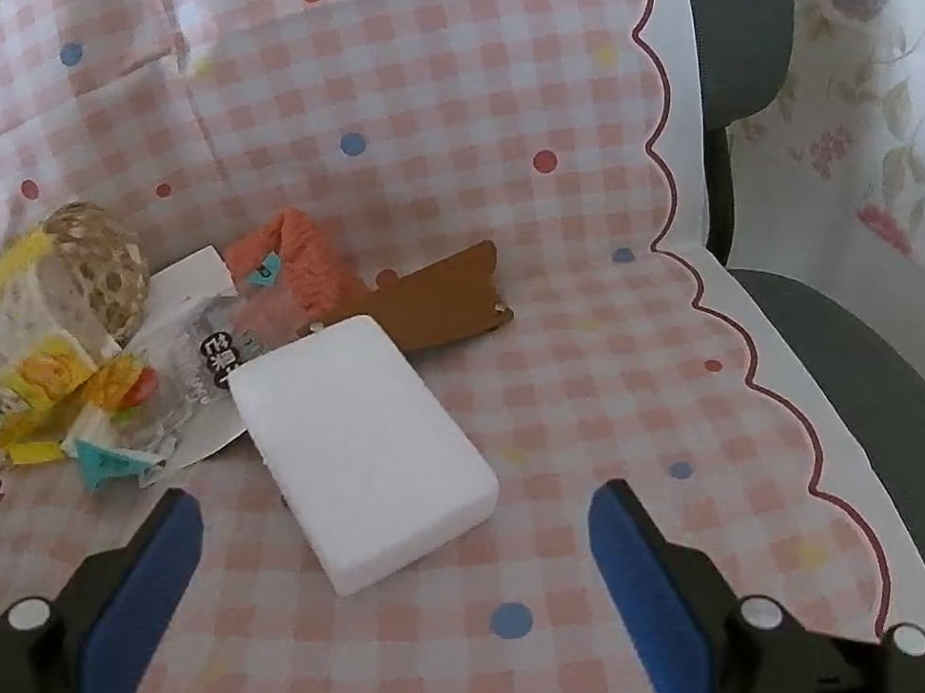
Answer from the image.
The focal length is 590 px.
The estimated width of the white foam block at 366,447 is 6.9 cm.
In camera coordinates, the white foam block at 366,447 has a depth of 21.8 cm.
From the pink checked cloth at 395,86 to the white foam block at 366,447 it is 21.2 cm.
